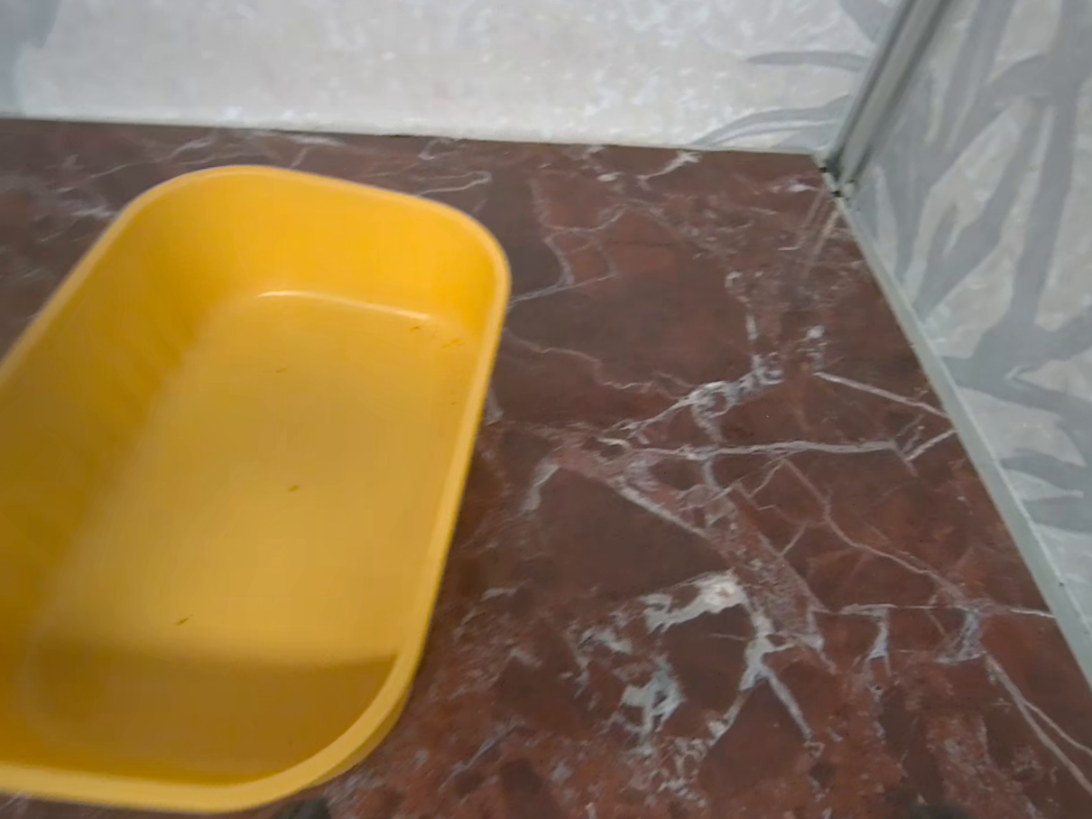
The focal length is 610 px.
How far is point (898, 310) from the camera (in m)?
0.41
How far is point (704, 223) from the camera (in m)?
0.42
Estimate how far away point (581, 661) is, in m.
0.26
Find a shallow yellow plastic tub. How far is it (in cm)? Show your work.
Location: (124, 615)
Endpoints: (80, 799), (233, 167)
Apparent span = sqrt((233 - 80)**2 + (799 - 167)**2) = 650 px
True span ~ 24.8 cm
Depth = focal length * true span / apparent span = 610 * 24.8 / 650 = 23.3 cm
